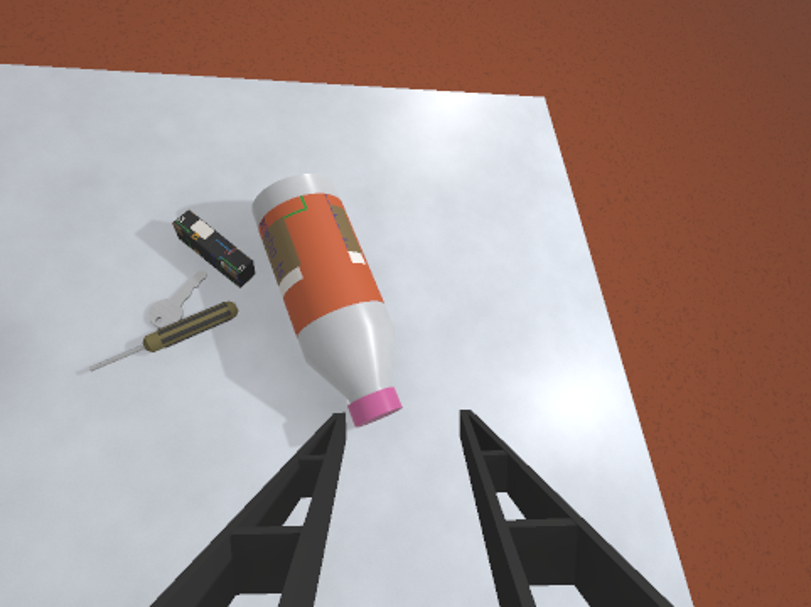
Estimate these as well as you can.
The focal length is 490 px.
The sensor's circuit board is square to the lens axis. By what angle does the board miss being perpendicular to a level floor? 65 degrees.
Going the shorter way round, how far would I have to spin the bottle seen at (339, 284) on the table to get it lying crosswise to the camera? 67 degrees.
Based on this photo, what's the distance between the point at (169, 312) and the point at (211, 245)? 5 centimetres.
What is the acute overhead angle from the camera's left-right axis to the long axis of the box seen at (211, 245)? 37 degrees.
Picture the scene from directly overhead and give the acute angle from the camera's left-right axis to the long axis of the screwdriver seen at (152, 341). 31 degrees.
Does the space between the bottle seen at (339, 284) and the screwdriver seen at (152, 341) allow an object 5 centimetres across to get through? Nope.
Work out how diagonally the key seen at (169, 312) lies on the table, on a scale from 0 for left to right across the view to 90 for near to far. 49 degrees.
